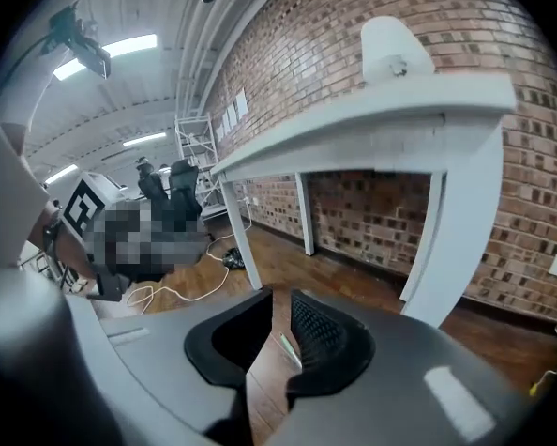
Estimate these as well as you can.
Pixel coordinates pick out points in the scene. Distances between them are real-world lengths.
**Question:** Now find how far the point at (x=374, y=136) is from the point at (x=334, y=97). Use a full sentence.
**Answer:** Measured point to point, the point at (x=334, y=97) and the point at (x=374, y=136) are 0.778 m apart.

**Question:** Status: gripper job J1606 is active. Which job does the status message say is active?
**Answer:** The active job is J1606.

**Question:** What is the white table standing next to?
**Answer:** A brick wall

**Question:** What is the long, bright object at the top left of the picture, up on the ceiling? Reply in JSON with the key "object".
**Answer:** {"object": "ceiling light"}

**Question:** What is the true 3D distance from the point located at (x=287, y=348) to the point at (x=184, y=192)? Use a full sentence.
**Answer:** The estimated distance from the point at (x=184, y=192) to the point located at (x=287, y=348) is 1.562 m.

**Question:** The point located at (x=287, y=348) is less than 1 m from camera, true? True or false?
**Answer:** True

**Question:** Quick one: how much further out is the point at (x=204, y=186) than the point at (x=334, y=226)? Use a full sentence.
**Answer:** Compared with the point at (x=334, y=226), the point at (x=204, y=186) is farther from the lens by 1.490 m.

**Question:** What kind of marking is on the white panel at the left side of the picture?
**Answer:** It has a blocky black-and-white square marker printed on it.

